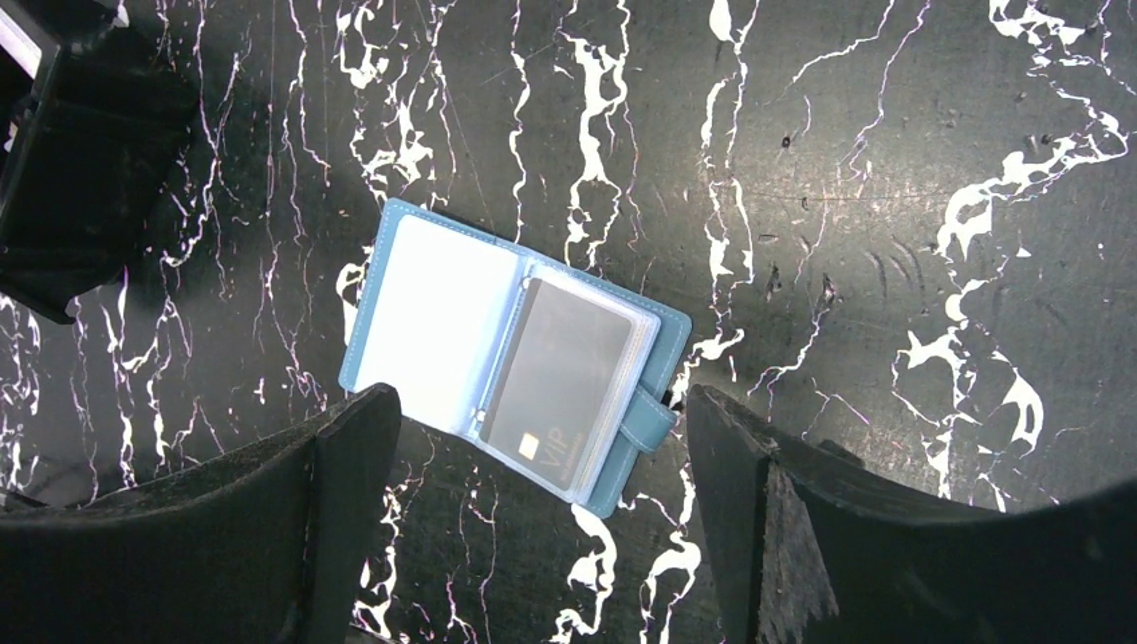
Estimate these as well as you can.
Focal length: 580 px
(1) Length of the dark card near 570,336 (longest side)? I need it in centimeters. A rough figure will do.
Solution: 8
